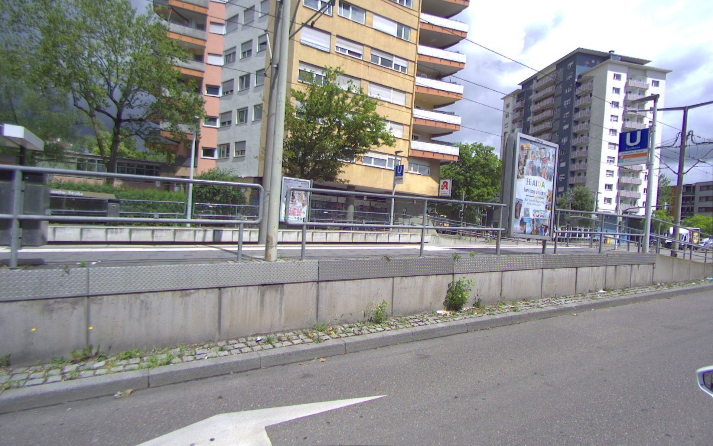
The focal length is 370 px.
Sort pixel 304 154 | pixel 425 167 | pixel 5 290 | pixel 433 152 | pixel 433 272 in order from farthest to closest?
pixel 425 167 → pixel 433 152 → pixel 304 154 → pixel 433 272 → pixel 5 290

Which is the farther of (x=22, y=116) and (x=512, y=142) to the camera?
(x=22, y=116)

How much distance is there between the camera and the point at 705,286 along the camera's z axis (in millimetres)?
10042

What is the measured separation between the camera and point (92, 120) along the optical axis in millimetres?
25235

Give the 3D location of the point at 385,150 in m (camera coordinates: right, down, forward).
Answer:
(2.30, -6.26, 31.88)

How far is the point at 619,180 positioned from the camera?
7773 cm

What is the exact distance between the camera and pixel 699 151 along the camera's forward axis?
23.0m

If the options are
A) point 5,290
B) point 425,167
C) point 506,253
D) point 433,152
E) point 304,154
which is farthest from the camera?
point 425,167

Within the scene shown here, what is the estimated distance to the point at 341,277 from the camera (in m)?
4.89

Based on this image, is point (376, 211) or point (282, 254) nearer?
point (282, 254)

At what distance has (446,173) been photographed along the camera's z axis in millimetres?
41098

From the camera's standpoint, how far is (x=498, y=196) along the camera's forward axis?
6829mm

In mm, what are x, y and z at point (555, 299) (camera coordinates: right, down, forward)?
(3665, 1331, 6837)

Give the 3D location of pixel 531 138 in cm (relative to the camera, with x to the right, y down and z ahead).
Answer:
(335, -162, 710)

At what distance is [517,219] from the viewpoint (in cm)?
693

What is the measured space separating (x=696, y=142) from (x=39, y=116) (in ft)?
153

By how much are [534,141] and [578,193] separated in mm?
63625

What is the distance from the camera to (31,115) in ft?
91.0

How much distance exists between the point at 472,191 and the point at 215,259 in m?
38.1

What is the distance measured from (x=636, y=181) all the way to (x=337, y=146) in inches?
3134

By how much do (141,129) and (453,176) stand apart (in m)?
29.5

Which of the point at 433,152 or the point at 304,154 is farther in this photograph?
the point at 433,152

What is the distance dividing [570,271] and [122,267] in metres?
7.98
